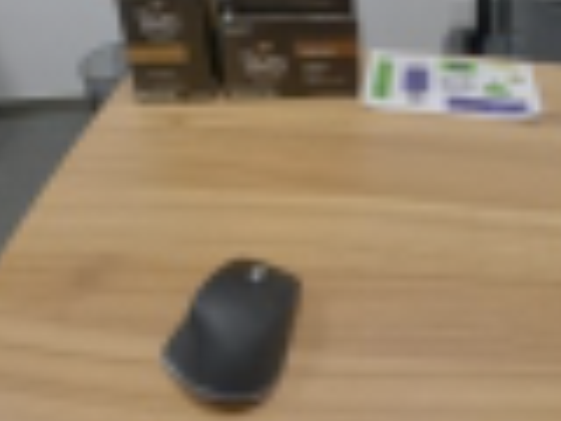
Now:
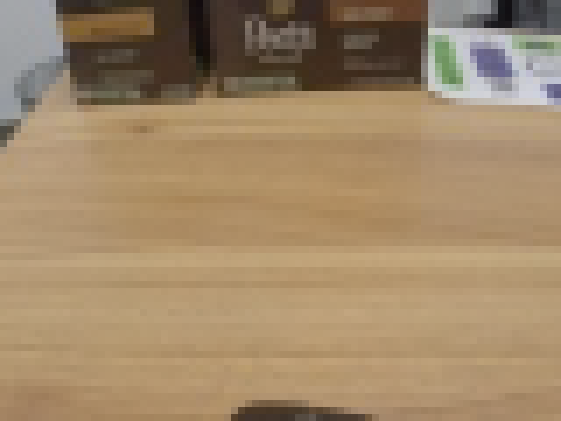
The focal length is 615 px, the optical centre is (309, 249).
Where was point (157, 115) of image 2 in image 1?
[187, 111]
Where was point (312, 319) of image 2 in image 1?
[254, 227]
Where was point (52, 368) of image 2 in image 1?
[116, 246]
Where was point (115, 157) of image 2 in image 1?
[159, 137]
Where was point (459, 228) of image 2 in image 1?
[349, 186]
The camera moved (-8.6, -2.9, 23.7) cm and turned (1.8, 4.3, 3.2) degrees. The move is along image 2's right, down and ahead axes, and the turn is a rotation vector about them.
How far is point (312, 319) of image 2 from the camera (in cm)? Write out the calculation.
Same point in image 1: (254, 227)
Lens distortion: small
Corrected for the turn = (254, 227) rotated by (-1.8, -4.3, -3.2) degrees = (207, 251)
Disparity in x = 207 - 312 = -105 px
Pixels from centre = 207 - 309 = -102 px
Depth = (focal length * move right - pixels from centre * move ahead) / disparity = (615 * (-8.6) - (-102) * 23.7) / (-105) = (-5289 - (-2417.4)) / (-105) = -2871.6 / (-105) = 27.3 cm
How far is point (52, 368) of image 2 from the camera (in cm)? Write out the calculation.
Same point in image 1: (116, 246)
Lens distortion: too large to triangulate
Estimated depth ≈ 25.2 cm
